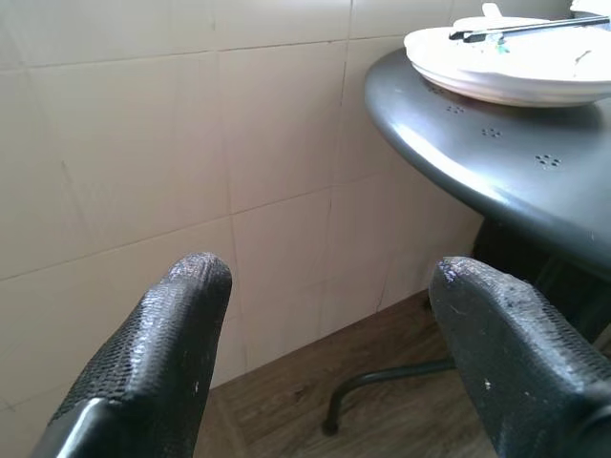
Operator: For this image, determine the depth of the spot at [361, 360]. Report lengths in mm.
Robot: 890 mm
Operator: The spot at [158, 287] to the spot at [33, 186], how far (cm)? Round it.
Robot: 46 cm
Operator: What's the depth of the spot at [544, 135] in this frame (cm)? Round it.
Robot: 31 cm
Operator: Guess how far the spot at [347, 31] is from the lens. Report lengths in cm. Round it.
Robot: 53 cm
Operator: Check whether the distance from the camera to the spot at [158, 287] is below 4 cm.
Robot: no
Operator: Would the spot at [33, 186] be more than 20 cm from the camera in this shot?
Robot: yes
